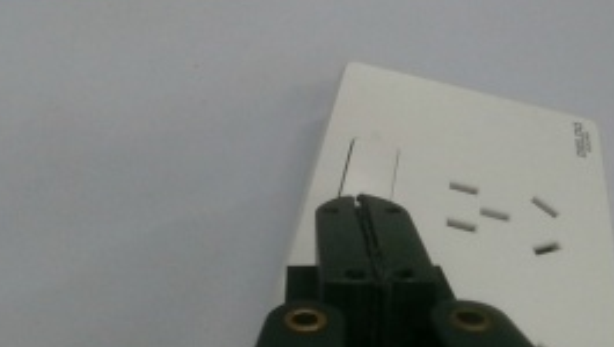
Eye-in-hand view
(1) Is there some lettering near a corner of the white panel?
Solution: Yes, there is.
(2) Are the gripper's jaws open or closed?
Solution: They look closed.
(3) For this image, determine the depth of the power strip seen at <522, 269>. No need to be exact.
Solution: 13 centimetres.
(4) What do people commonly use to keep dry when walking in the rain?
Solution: An umbrella or raincoat.
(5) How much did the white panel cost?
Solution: The photo can't show what the panel cost.
